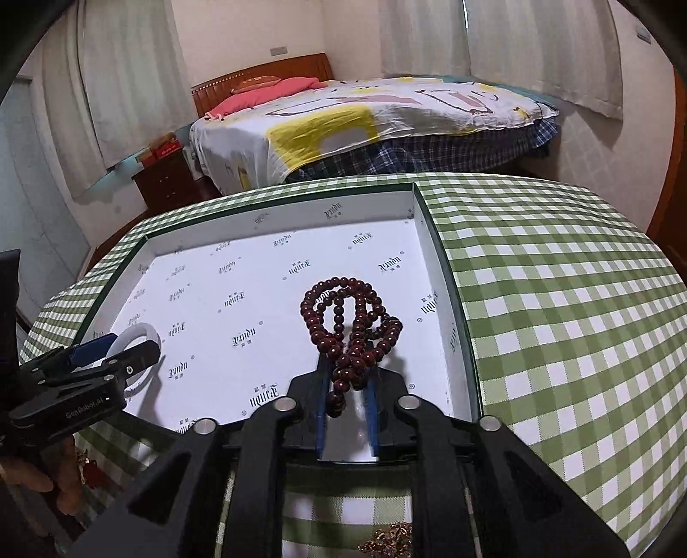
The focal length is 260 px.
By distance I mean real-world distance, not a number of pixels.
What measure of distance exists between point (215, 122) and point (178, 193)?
0.757 m

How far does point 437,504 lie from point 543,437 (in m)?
0.104

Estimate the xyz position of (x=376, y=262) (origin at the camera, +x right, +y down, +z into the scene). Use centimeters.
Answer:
(2.3, -2.0, 20.2)

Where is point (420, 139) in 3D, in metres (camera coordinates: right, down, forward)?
(0.169, -0.342, 0.521)

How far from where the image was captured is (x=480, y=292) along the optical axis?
16.8cm

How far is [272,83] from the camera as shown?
1.551 meters

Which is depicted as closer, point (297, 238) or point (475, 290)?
point (475, 290)

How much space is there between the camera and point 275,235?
25.4 cm

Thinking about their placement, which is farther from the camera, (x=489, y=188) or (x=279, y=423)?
(x=489, y=188)

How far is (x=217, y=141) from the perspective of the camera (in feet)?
2.397

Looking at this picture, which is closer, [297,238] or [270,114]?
[297,238]

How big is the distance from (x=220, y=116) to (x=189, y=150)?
558 mm

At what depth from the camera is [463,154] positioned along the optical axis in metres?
0.634

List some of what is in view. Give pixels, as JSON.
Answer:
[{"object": "bead string", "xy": [350, 329]}]

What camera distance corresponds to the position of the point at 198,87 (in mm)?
1492

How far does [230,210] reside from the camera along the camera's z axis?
0.245m

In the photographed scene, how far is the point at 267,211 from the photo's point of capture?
0.798ft
